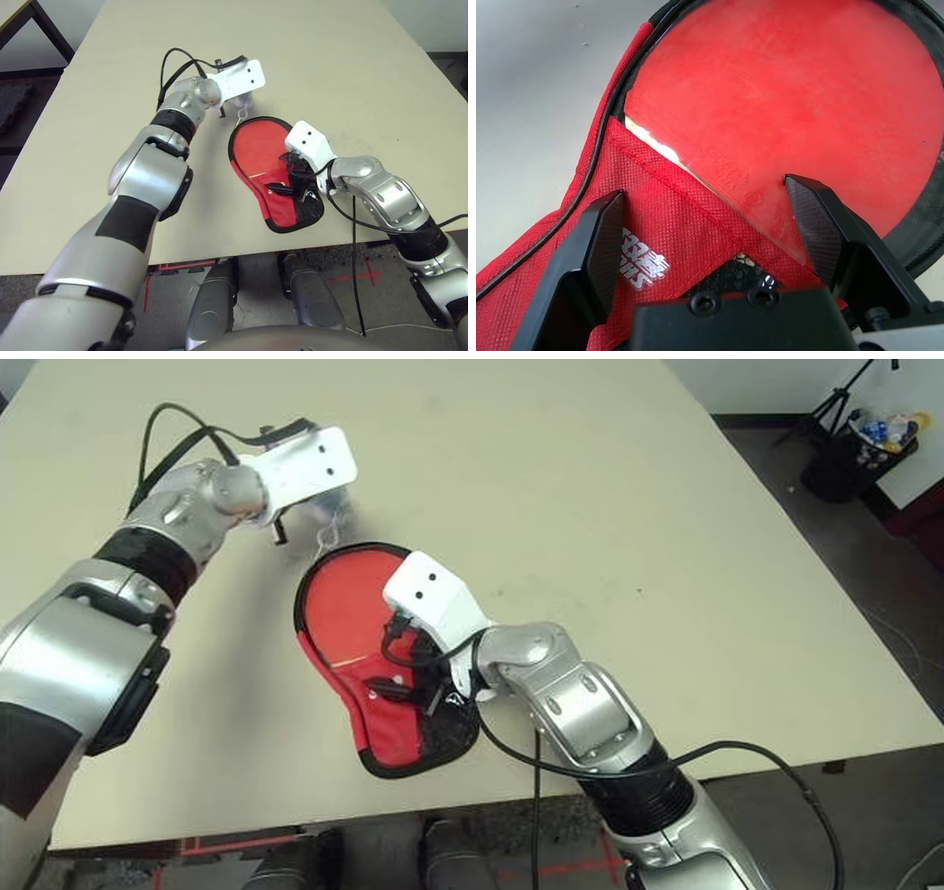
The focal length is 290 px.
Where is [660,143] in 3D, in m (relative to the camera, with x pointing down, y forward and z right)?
(-0.017, 0.159, -0.025)

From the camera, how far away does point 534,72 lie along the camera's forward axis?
0.183 m

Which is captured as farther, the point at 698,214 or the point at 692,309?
the point at 698,214

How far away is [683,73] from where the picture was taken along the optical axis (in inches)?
6.70

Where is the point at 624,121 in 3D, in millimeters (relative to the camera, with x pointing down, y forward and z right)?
(-31, 164, -46)

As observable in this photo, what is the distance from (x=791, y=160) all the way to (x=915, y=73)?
0.091 metres

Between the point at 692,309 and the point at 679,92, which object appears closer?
the point at 692,309

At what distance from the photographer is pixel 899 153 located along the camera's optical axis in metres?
0.156

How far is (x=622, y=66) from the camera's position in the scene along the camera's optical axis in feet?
0.555

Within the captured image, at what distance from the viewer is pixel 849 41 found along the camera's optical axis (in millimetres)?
170

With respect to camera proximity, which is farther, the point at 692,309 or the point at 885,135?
the point at 885,135

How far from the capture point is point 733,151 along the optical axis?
157 mm

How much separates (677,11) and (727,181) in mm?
112

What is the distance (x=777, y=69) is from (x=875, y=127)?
6.4 cm

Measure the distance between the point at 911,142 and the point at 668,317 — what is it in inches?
6.36

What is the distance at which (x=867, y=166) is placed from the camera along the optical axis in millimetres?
155

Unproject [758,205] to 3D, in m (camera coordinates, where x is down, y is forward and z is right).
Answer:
(0.016, 0.147, 0.027)

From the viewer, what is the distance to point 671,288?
134 millimetres

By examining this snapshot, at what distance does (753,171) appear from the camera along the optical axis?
153mm

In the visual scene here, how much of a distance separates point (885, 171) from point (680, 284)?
0.401 ft

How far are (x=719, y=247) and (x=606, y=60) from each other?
0.451 feet
